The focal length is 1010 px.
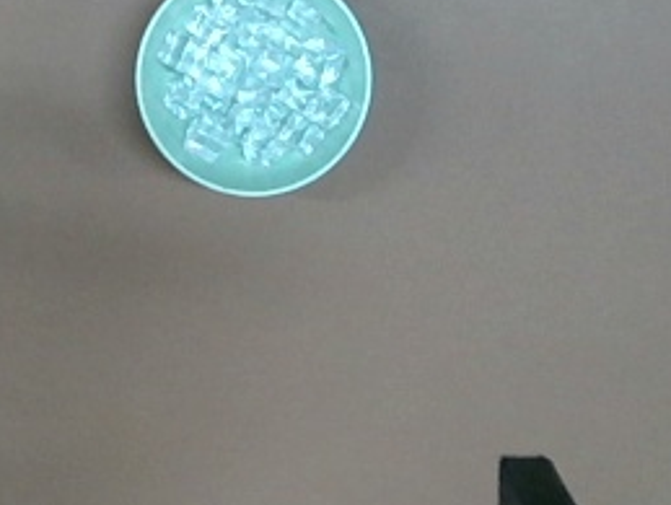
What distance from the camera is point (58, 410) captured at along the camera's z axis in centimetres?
66.2

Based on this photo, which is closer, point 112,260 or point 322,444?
point 112,260

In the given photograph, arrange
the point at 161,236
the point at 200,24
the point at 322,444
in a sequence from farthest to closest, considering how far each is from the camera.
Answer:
the point at 322,444, the point at 161,236, the point at 200,24

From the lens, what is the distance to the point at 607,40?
2.032ft

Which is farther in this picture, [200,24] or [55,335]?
[55,335]

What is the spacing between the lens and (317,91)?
59.3 cm

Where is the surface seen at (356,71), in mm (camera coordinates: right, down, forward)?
(12, -106, 581)

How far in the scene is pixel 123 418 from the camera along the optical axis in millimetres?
666

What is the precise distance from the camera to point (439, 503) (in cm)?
69.5

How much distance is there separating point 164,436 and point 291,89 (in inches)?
9.66

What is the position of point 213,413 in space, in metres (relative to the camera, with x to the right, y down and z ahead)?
(-0.080, 0.103, 0.669)

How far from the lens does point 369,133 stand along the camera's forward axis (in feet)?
2.05

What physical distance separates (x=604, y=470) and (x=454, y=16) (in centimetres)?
31.5

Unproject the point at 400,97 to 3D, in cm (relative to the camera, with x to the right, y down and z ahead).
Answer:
(4.0, -9.7, 62.1)

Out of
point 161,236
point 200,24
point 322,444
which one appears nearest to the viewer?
point 200,24

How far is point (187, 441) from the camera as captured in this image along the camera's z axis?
0.67 m

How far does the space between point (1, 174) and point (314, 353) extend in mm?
230

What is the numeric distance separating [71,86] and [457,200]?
0.25 m

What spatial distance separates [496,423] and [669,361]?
119 millimetres

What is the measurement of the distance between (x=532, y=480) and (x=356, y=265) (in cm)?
50.4

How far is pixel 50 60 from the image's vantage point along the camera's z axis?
0.60 m

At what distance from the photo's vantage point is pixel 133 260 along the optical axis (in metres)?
0.64

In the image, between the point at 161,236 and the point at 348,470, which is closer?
the point at 161,236
